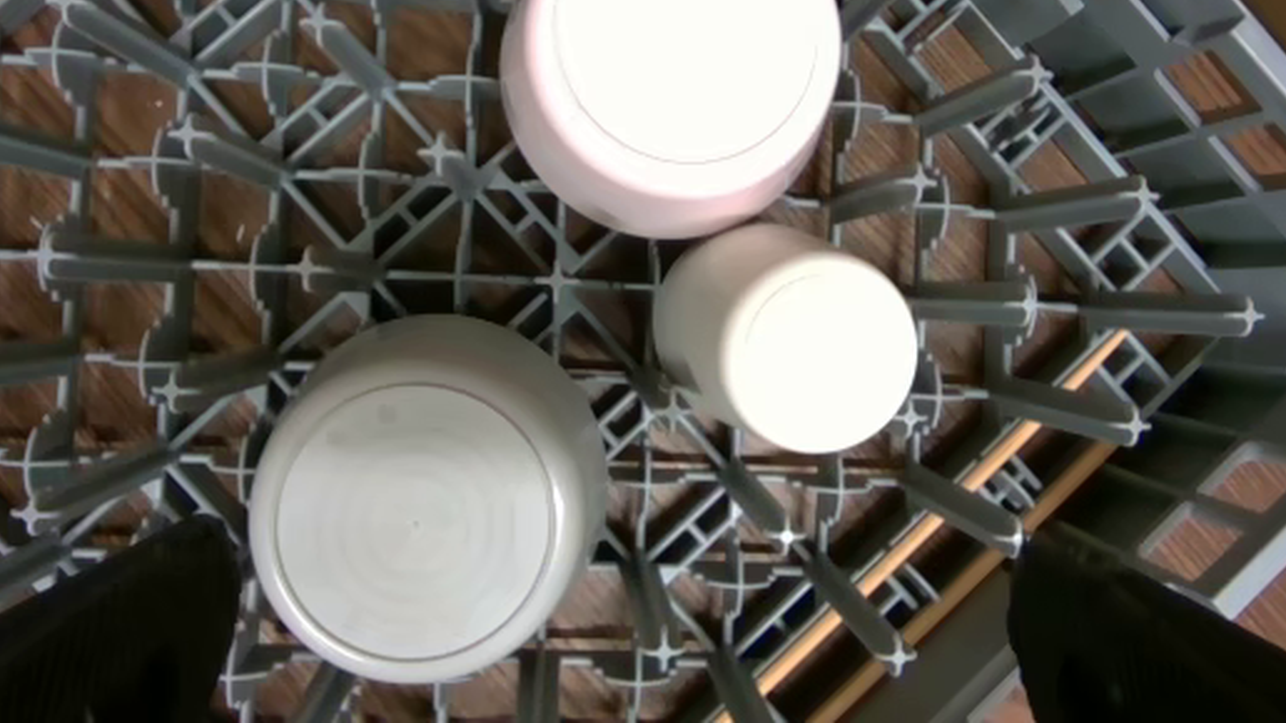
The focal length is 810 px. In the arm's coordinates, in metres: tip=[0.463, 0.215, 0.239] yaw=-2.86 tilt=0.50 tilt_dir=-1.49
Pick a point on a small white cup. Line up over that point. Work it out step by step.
Small white cup: pixel (783, 322)
Spot straight below the gripper: (567, 396)
Offset right in the image: about 0.057 m
Offset up in the image: about 0.025 m
Image right, in the arm's axes = (cos(yaw), sin(yaw)) = (cos(-2.86), sin(-2.86)) = (-0.961, -0.278)
Image up, in the arm's axes = (-sin(yaw), cos(yaw)) = (0.278, -0.961)
Move = offset right * image right + offset up * image up = 0.057 * (-0.961, -0.278) + 0.025 * (0.278, -0.961) = (-0.048, -0.040) m
Goal = tip + move = (0.463, 0.215) + (-0.048, -0.040) = (0.415, 0.175) m
Distance to move = sqrt((-0.048)^2 + (-0.040)^2) = 0.062 m
Lined up before moving (within 0.02 m)? 0.062 >= 0.02, so no
